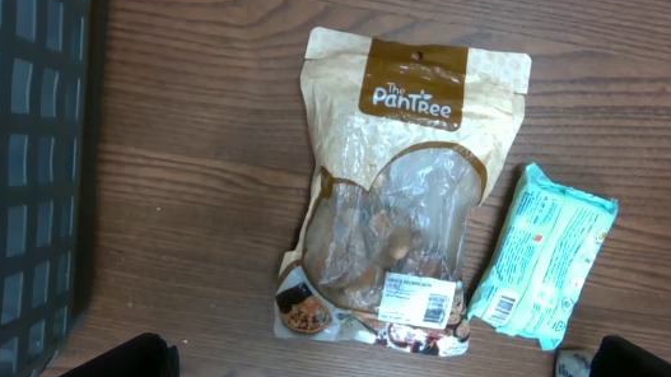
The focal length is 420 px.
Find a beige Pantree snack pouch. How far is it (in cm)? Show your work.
Position in the image: (415, 107)
Edges: (380, 344), (418, 46)
Apparent span = sqrt((418 - 380)^2 + (344 - 46)^2) = 300 px
Real span ≈ 21.7 cm
Distance = focal length * real span / apparent span = 420 * 21.7 / 300 = 30.4 cm
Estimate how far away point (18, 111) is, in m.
0.20
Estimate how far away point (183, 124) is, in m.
0.30
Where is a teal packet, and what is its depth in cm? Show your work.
Position in the image: (560, 218)
Edges: (508, 334), (572, 188)
Apparent span = sqrt((572 - 508)^2 + (334 - 188)^2) = 159 px
Real span ≈ 11.7 cm
Distance = focal length * real span / apparent span = 420 * 11.7 / 159 = 30.9 cm
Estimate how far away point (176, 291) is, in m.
0.32
